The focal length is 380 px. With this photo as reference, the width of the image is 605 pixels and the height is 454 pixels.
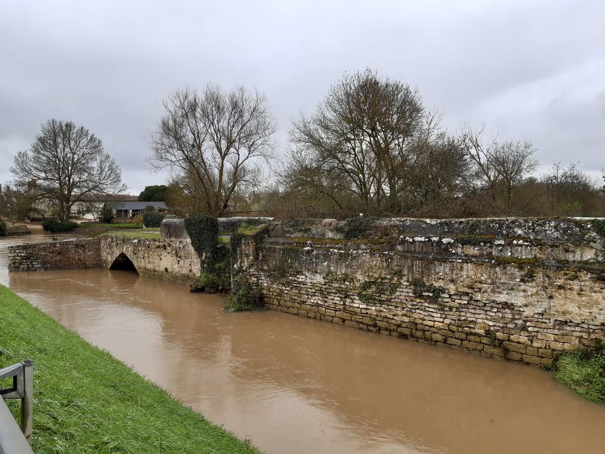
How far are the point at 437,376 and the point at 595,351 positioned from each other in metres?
2.41

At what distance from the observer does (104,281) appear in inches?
639

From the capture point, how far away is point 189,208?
73.6 feet

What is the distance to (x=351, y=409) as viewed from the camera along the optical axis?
5539mm

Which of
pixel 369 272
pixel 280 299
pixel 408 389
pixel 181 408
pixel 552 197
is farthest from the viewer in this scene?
pixel 552 197

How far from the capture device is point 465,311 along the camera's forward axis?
23.9 feet

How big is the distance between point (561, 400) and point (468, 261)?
2577 millimetres

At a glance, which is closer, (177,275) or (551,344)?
(551,344)

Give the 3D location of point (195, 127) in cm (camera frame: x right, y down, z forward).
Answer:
(-570, -530, 2031)

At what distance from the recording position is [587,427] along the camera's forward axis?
5.03 m

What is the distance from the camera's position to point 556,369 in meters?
6.26

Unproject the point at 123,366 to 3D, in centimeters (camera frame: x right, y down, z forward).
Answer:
(-264, 206, 562)

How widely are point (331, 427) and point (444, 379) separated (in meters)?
2.42

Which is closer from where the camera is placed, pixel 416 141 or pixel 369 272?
pixel 369 272

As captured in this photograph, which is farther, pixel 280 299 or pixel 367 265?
pixel 280 299

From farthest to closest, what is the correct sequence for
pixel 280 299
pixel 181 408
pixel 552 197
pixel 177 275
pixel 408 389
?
pixel 552 197
pixel 177 275
pixel 280 299
pixel 408 389
pixel 181 408

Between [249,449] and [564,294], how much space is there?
546 centimetres

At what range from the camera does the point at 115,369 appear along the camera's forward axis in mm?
5035

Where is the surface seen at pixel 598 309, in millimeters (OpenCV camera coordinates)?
(4624, 1293, 5965)

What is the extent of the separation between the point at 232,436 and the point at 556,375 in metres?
5.18

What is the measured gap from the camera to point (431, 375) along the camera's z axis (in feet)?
21.6

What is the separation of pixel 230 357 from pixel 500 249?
5.51 meters

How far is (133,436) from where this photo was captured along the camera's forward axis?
278 centimetres
